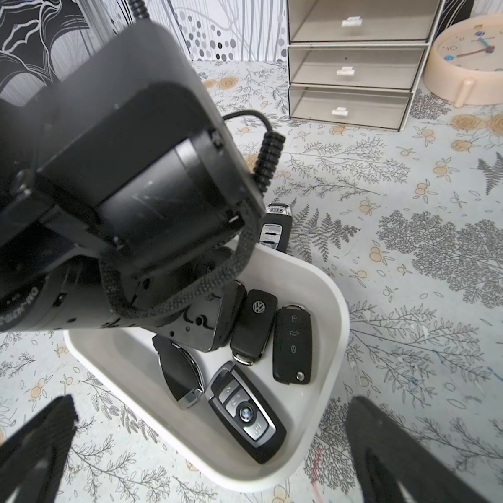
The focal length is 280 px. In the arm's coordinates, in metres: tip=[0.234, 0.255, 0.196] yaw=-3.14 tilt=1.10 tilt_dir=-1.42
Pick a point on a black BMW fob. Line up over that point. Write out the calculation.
Black BMW fob: pixel (246, 418)
Where the gripper would land: (266, 443)
Error right in the image ≈ -0.015 m
Error up in the image ≈ 0.017 m
Image right, in the arm's axes = (cos(yaw), sin(yaw)) = (cos(-3.14), sin(-3.14)) = (-1.000, -0.002)
Image up, in the arm's axes = (-sin(yaw), cos(yaw)) = (0.002, -1.000)
Move = error right · image right + error up · image up = -0.015 · (-1.000, -0.002) + 0.017 · (0.002, -1.000) = (0.015, -0.017) m
Goal = tip + move = (0.234, 0.255) + (0.015, -0.017) = (0.249, 0.238) m
Distance to move = √(0.015² + (-0.017)²) = 0.023 m
Lined up before the move (within 0.02 m)? 0.023 ≥ 0.02, so no
